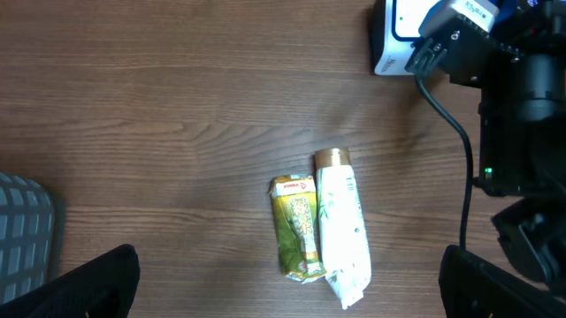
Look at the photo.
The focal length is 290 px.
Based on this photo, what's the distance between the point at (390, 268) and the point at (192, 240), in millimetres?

roughly 282 millimetres

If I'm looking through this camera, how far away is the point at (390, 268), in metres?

Close to 0.409 metres.

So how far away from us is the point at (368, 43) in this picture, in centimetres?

45.7 centimetres.

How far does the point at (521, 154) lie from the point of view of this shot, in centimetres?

The point at (521, 154) sits about 22.4 centimetres away.

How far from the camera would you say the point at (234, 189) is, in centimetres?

Estimated at 40.8 centimetres.

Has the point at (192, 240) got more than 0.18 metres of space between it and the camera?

Yes.

